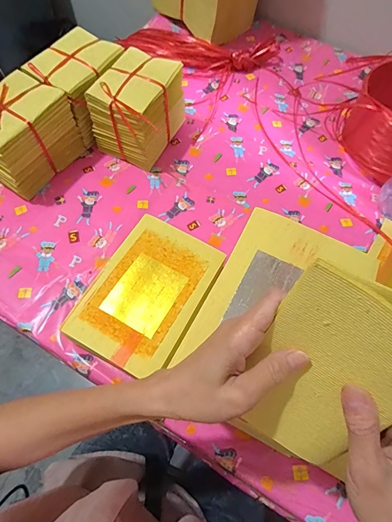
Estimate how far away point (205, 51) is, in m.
0.797
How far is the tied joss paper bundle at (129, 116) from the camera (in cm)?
65.1
